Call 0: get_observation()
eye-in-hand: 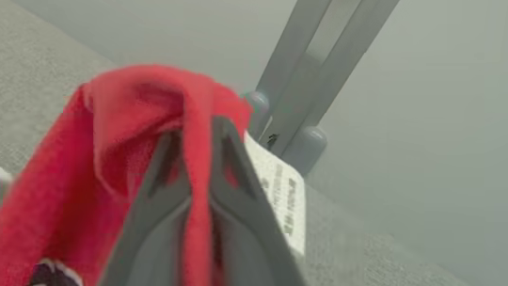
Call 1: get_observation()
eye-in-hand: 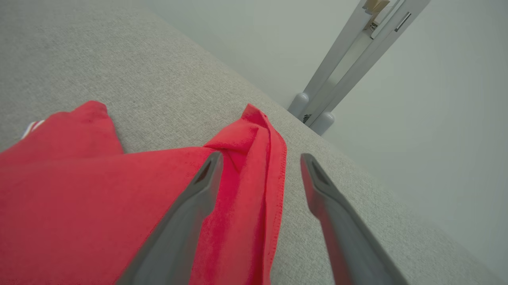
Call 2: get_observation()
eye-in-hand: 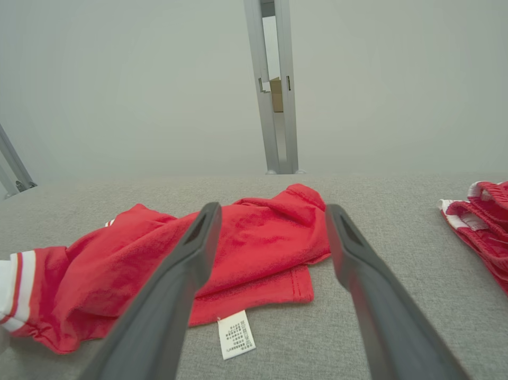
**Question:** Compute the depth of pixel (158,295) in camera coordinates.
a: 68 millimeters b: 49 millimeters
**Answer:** a

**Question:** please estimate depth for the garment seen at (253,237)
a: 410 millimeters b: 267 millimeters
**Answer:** b

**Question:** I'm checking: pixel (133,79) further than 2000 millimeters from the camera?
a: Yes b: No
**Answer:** b

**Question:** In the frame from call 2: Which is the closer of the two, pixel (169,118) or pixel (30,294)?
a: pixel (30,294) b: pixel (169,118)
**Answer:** a

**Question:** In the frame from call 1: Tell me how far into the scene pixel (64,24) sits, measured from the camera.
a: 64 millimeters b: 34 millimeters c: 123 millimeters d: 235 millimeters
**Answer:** d

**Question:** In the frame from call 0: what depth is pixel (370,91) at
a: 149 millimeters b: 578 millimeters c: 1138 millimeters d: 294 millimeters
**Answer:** b

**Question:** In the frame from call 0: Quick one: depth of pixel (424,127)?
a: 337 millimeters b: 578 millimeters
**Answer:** b

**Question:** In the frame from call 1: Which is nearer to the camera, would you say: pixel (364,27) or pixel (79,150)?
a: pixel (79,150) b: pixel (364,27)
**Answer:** a

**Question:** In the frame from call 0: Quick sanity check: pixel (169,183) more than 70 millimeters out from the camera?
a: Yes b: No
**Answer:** a

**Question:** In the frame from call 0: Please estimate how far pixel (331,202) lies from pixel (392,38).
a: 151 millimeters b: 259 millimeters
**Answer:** b

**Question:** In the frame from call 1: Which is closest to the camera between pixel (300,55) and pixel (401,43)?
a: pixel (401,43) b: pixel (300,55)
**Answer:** a

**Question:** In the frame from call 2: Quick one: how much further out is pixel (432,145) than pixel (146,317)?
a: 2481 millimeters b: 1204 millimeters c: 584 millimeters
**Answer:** c

